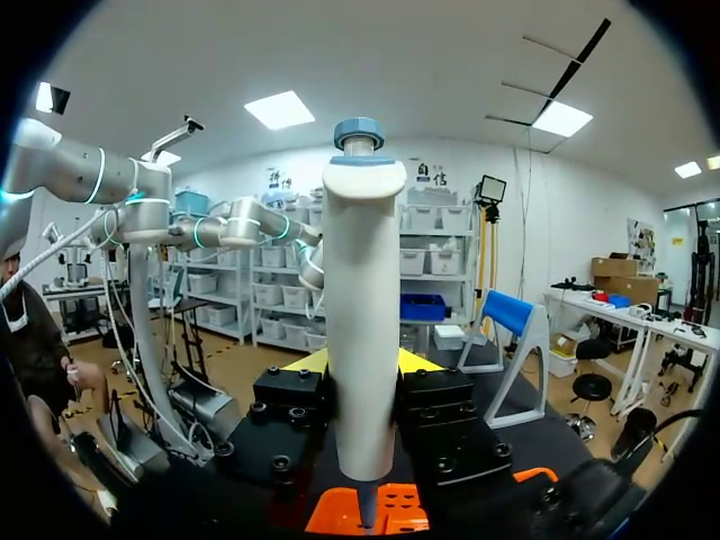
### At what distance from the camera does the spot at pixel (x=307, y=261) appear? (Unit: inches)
~31.0 inches

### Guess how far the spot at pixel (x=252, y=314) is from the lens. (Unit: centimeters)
~250.0 centimeters

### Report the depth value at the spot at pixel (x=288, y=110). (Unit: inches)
~79.2 inches

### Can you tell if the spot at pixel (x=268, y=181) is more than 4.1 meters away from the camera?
No

